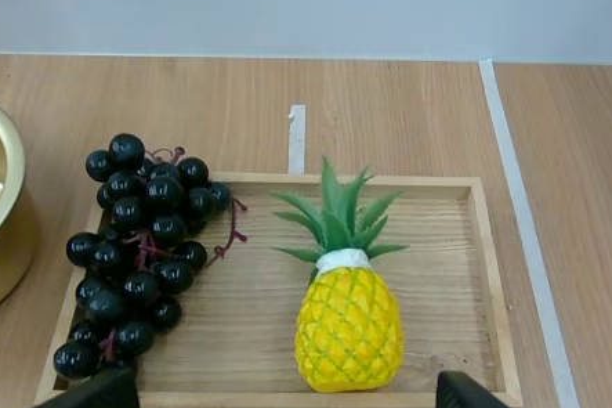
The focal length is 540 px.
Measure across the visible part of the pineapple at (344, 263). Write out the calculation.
Physical size ≈ 13.0 cm
Endpoints: (329, 164), (364, 389)
Size in the image = sqrt((364 - 329)^2 + (389 - 164)^2) = 228 px
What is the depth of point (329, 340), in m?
0.267
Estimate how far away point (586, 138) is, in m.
0.431
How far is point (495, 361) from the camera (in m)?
0.315
